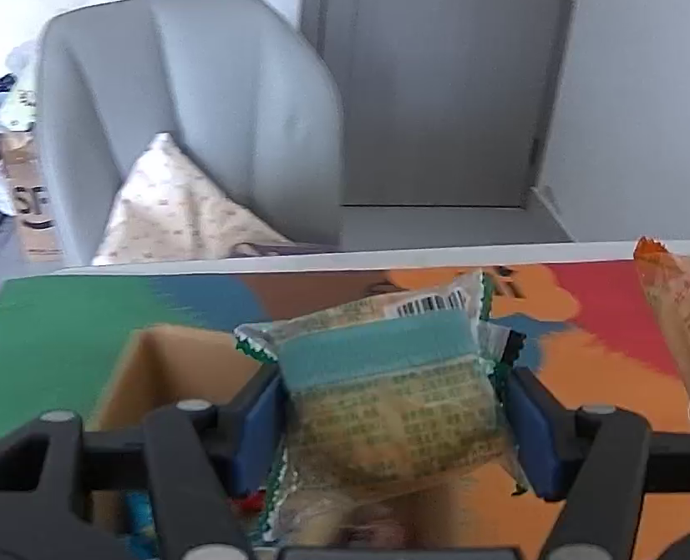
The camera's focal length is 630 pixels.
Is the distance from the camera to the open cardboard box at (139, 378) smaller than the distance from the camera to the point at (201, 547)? No.
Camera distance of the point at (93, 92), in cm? About 74 cm.
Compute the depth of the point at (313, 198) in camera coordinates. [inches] About 38 in.
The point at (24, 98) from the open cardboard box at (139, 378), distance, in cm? About 144 cm.
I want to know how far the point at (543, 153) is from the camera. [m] About 2.08 m.
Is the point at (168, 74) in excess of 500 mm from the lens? Yes.
